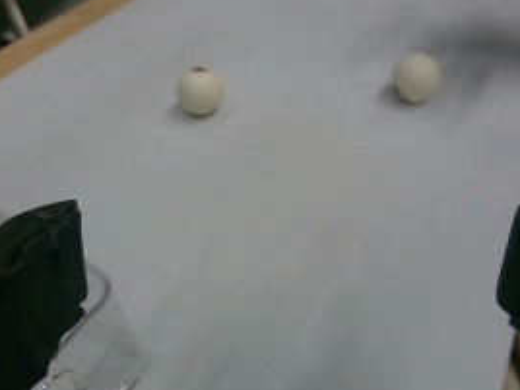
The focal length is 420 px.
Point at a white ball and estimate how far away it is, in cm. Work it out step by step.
Location: (198, 86)
Edge pixels: (178, 81), (220, 102)
Size in the image = sqrt((220 - 178)**2 + (102 - 81)**2) = 47 px
True size ~ 3.9 cm
Distance = focal length * true size / size in the image = 420 * 3.9 / 47 = 34.9 cm
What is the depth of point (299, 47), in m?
0.45
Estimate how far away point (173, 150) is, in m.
0.35
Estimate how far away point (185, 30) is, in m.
0.48
